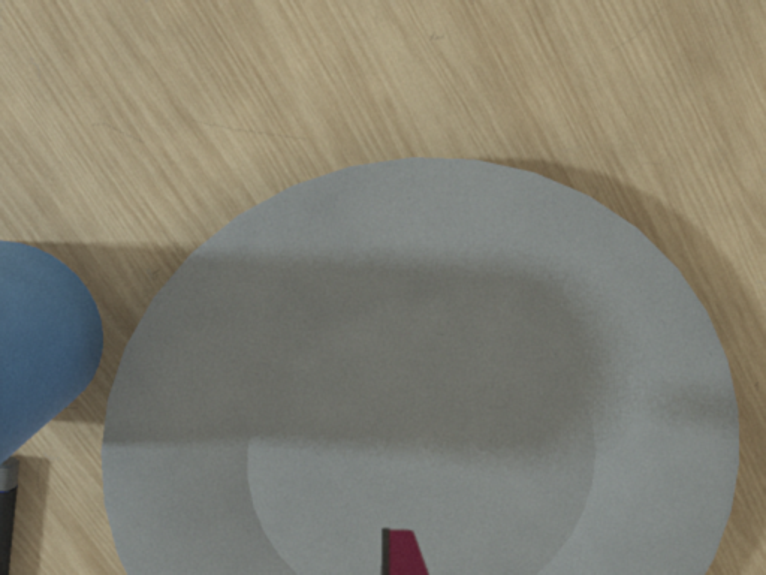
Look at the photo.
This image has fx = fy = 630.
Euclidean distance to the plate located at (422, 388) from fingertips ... 12.3 centimeters
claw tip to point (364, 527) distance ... 13.3 centimeters
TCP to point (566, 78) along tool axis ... 12.2 centimeters
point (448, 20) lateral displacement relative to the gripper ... right 5.7 centimeters
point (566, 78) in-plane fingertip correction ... right 9.8 centimeters, up 9.2 centimeters
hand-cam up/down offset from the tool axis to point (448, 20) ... up 11.0 centimeters
